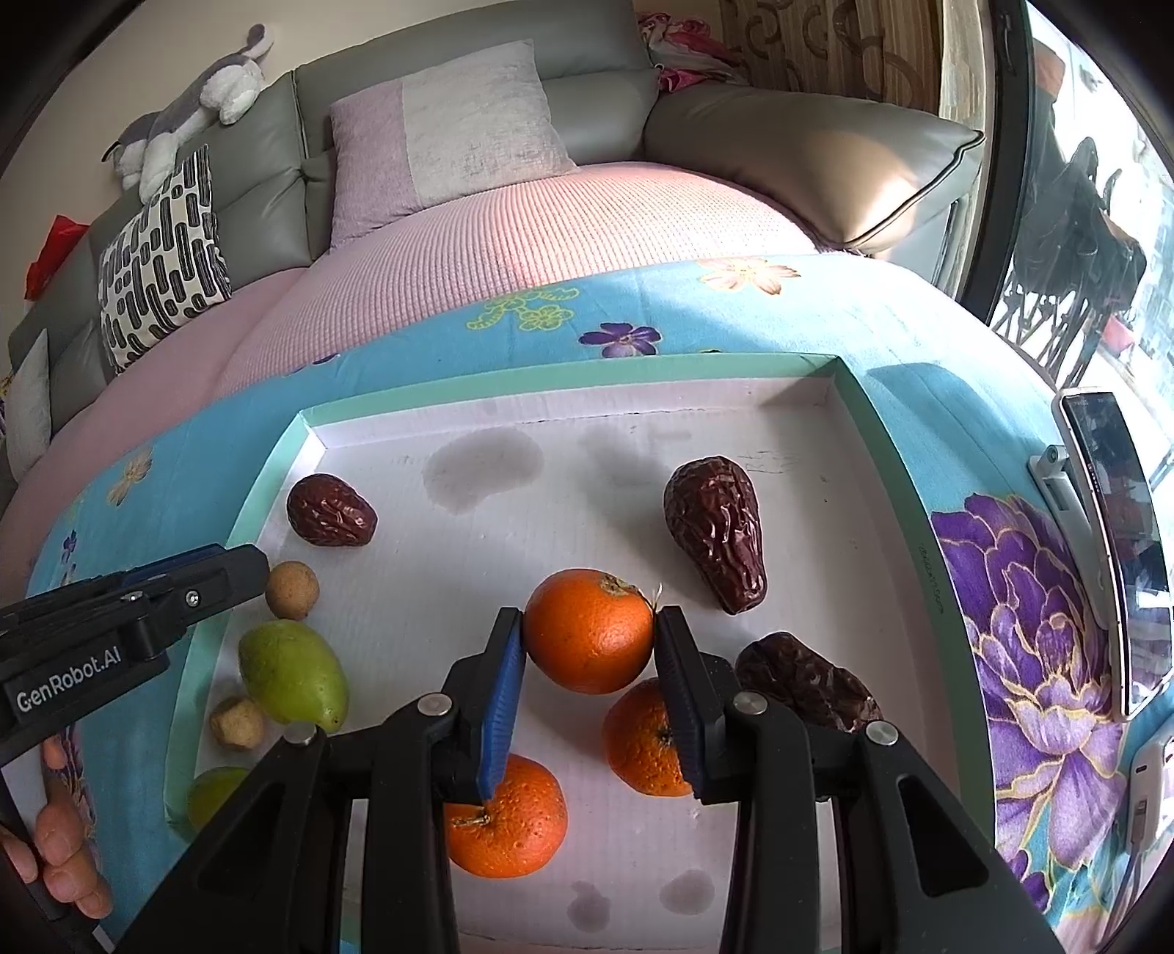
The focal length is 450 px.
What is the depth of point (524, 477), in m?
0.200
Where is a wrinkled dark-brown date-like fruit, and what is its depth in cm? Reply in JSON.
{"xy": [711, 505], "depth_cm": 14.4}
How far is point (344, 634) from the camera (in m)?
0.163
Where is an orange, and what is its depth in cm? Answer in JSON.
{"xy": [585, 621], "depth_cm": 10.4}
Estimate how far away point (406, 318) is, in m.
0.362
